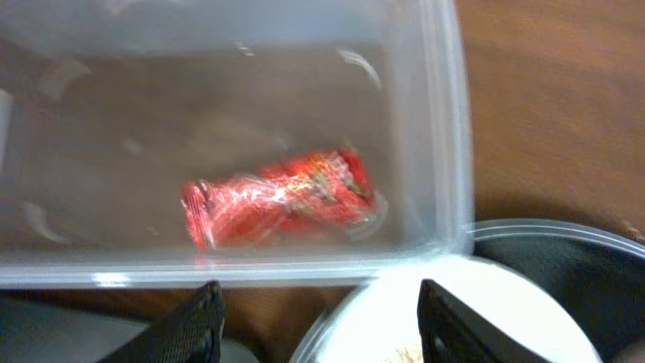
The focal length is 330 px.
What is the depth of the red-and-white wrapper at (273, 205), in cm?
24.0
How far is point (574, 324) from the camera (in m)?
0.21
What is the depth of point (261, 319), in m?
0.23
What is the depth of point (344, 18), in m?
0.26
